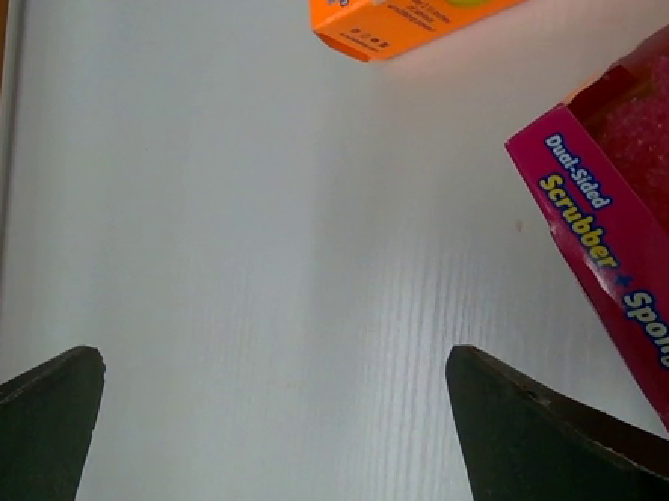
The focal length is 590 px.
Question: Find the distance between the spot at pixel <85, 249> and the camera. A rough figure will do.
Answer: It's about 40 cm away.

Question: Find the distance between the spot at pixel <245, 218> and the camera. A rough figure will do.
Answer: It's about 29 cm away.

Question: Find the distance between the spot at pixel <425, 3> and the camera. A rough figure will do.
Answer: It's about 20 cm away.

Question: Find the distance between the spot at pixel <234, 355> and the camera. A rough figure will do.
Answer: It's about 29 cm away.

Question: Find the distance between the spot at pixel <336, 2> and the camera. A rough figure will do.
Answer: It's about 20 cm away.

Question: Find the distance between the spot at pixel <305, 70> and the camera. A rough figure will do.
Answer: It's about 27 cm away.

